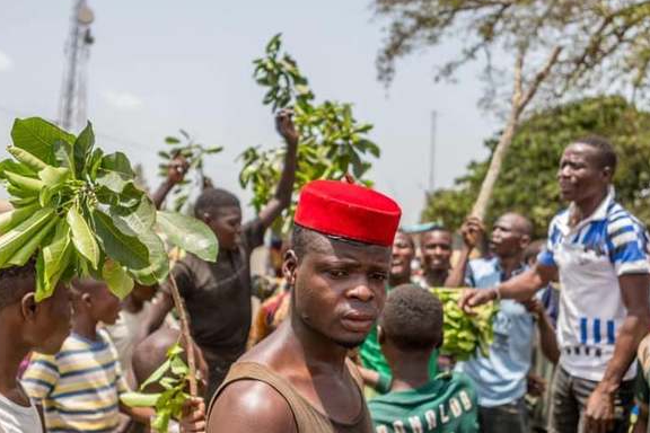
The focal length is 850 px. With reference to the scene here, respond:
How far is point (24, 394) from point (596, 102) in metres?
11.2

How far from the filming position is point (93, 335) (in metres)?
4.26

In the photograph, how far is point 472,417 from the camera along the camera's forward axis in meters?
3.55

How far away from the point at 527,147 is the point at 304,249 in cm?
2897

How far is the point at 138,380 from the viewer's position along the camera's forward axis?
4.15 meters

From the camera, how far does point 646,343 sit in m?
4.09

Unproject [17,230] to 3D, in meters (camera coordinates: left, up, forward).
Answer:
(0.80, -0.04, 2.22)

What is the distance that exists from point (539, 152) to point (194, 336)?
25619mm

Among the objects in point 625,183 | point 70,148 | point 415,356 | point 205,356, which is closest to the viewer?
point 70,148

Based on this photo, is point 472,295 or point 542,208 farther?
point 542,208

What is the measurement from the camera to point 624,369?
4368 millimetres

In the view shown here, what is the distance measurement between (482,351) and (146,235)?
3288mm

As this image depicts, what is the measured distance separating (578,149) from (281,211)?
6.51 feet

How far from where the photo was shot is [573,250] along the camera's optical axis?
4721 millimetres

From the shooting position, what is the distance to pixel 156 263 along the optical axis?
224cm

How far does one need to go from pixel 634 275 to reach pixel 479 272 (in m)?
1.97

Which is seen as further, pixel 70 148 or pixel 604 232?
pixel 604 232

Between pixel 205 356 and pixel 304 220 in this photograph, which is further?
pixel 205 356

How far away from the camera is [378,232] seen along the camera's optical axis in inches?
92.0

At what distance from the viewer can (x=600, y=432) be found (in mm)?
4436

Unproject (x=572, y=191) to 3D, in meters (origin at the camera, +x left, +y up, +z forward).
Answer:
(-1.34, 0.14, 4.66)

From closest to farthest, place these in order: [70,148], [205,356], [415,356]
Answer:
[70,148], [415,356], [205,356]

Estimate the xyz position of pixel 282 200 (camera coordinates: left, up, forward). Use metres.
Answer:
(0.28, 0.11, 5.59)
